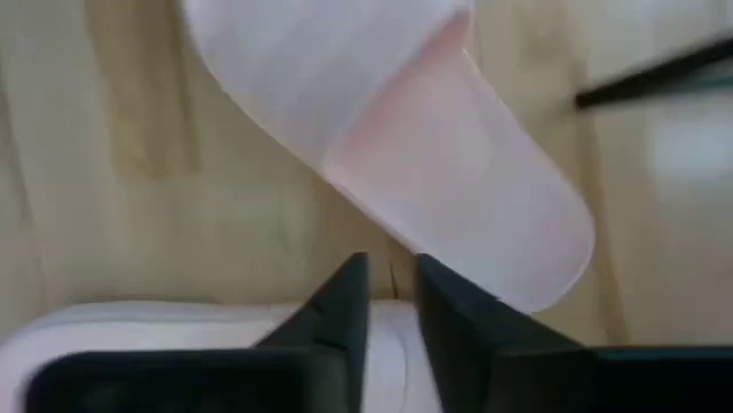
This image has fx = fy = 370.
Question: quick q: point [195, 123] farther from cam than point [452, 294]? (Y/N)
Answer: Y

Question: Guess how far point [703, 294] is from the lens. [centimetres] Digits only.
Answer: 23.0

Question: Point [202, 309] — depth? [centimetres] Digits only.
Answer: 19.1

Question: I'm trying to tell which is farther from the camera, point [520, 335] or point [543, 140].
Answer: point [543, 140]

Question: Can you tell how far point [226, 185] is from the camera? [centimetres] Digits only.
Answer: 19.6

